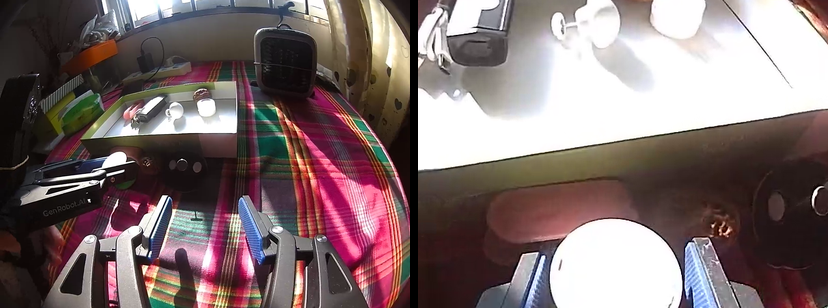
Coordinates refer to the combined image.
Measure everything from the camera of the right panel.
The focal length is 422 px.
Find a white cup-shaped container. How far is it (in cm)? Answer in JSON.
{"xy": [677, 11], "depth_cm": 21.0}
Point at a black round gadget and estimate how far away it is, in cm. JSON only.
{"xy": [800, 216], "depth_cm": 14.2}
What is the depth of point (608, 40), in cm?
19.6
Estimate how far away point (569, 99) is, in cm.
17.8
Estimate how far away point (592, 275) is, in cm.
10.3
